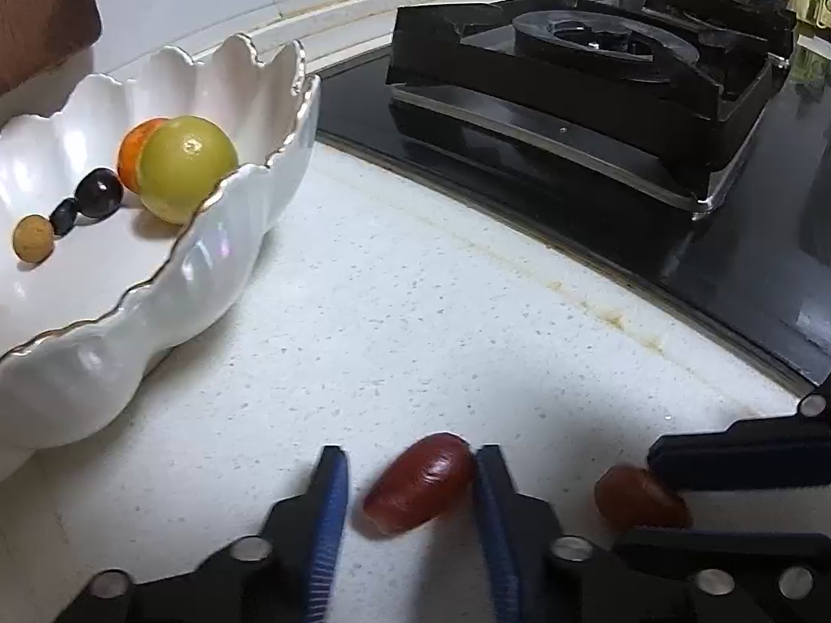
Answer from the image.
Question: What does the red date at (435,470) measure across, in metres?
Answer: 0.018

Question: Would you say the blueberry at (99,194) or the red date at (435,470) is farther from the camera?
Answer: blueberry

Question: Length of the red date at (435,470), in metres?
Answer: 0.031

